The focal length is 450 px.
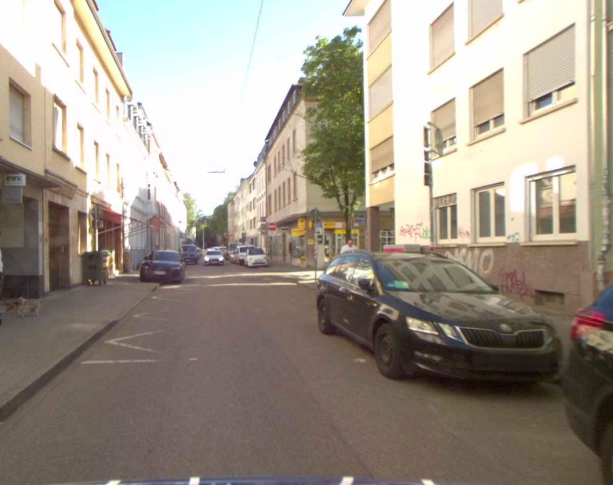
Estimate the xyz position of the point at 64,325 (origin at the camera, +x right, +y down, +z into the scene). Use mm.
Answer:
(-4994, 1720, 8431)

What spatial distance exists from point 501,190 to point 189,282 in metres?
13.3

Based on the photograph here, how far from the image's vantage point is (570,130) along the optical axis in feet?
32.8

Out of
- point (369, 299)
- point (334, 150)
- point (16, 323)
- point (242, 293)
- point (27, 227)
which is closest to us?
point (369, 299)

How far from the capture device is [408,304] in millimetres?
5764

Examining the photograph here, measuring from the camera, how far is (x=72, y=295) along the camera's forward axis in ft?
44.8

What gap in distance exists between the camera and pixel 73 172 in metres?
14.5

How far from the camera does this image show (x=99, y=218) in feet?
56.4

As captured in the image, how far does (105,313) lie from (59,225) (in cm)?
550

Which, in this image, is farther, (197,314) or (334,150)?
(334,150)

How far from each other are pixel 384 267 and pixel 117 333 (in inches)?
208

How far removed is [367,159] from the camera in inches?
808

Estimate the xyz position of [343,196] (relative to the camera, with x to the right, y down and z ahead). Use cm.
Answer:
(203, -314, 3279)

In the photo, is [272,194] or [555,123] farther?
[272,194]

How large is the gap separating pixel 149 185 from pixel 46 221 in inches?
935

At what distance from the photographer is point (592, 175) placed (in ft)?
31.4

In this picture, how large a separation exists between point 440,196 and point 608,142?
5.73 m

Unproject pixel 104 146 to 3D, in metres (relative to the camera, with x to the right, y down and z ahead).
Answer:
(-9.65, -4.58, 19.97)

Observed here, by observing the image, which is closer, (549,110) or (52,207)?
(549,110)

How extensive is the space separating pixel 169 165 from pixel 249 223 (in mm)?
24460

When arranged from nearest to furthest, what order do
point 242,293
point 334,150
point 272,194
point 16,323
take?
point 16,323
point 242,293
point 334,150
point 272,194

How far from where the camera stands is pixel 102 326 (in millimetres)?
8727

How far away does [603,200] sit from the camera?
9.35 metres
